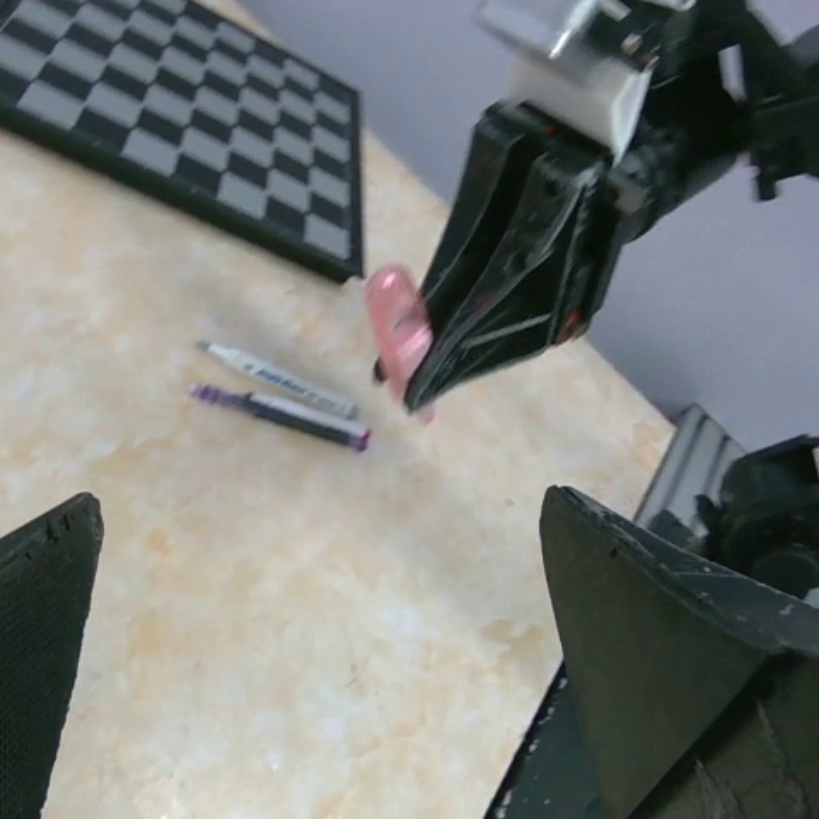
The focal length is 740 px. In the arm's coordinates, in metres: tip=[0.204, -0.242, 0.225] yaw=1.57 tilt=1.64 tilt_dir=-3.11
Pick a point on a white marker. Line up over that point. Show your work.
White marker: pixel (236, 359)
Spot straight below the gripper: (76, 799)
Offset right in the picture ≈ 0.036 m
Offset up in the picture ≈ 0.254 m
Picture right, in the arm's axes = (cos(yaw), sin(yaw)) = (cos(1.57), sin(1.57)) = (0.001, 1.000)
Picture up, in the arm's axes = (-sin(yaw), cos(yaw)) = (-1.000, 0.001)
Move = offset right × picture right + offset up × picture up = 0.036 × (0.001, 1.000) + 0.254 × (-1.000, 0.001) = (-0.254, 0.036) m
New position = tip + move = (0.204, -0.242) + (-0.254, 0.036) = (-0.050, -0.206) m
Length of the move = √((-0.254)² + 0.036²) = 0.257 m
Lined up to begin with (within 0.02 m)? 0.257 ≥ 0.02, so no
